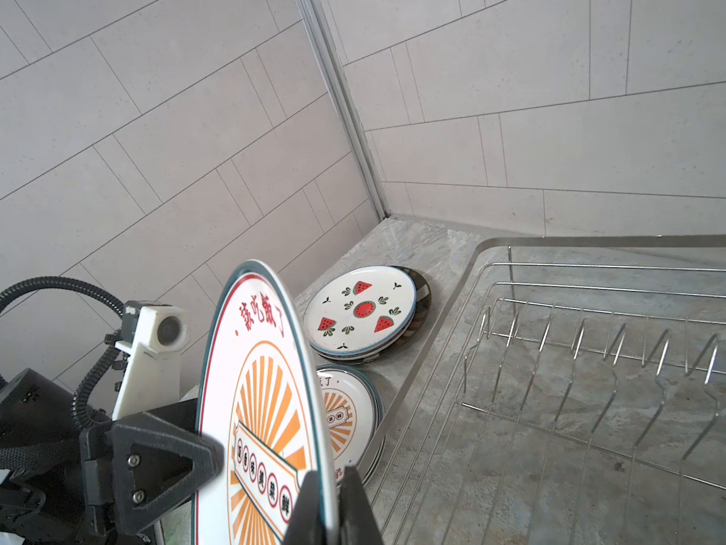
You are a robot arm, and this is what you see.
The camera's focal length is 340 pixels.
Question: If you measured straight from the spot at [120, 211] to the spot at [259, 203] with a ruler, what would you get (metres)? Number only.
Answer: 0.27

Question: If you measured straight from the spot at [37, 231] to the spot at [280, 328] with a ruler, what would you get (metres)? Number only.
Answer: 0.64

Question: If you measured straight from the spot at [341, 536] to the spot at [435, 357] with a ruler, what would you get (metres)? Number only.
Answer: 0.45

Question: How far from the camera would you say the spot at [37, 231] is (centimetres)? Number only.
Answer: 51

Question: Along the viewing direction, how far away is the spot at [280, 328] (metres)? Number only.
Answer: 0.13

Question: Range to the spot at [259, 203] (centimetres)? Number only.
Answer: 74

